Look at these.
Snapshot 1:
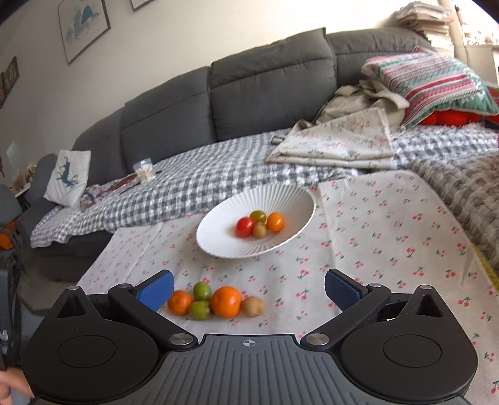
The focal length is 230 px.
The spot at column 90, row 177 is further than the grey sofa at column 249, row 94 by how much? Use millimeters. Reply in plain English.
The spot at column 90, row 177 sits 295 mm further back.
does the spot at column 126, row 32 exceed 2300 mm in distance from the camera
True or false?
false
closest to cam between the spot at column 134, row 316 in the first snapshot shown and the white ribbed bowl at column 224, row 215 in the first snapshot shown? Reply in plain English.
That would be the spot at column 134, row 316 in the first snapshot shown.
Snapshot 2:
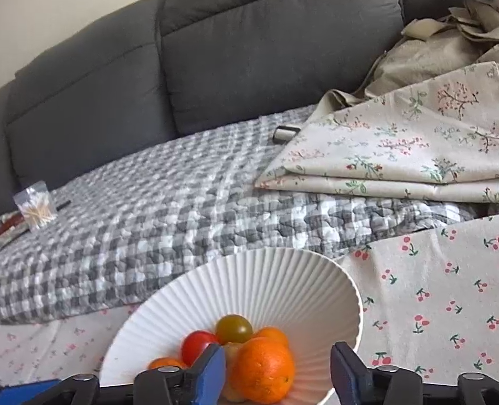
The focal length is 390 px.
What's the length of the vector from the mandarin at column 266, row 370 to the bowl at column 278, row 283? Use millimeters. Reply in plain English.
The distance is about 119 mm.
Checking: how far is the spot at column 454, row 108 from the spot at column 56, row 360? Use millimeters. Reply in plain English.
Roughly 573 mm in a straight line.
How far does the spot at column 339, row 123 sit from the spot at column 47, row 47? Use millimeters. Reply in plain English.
~1123 mm
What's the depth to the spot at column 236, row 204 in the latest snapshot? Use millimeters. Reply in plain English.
Estimated at 449 mm.
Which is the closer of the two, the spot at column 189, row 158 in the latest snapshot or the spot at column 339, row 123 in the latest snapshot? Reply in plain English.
The spot at column 339, row 123 in the latest snapshot, it seems.
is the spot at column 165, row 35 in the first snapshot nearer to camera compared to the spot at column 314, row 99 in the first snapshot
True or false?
false
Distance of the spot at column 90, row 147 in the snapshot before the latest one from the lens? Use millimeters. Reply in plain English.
I'd say 1197 mm.
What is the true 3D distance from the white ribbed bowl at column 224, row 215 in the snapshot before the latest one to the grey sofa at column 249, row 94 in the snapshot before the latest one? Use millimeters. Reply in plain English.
Best guess: 683 mm.
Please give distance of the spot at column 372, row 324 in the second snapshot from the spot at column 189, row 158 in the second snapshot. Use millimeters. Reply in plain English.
Around 518 mm.
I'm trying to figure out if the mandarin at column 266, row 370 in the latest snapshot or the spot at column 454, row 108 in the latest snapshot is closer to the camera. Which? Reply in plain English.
The mandarin at column 266, row 370 in the latest snapshot.
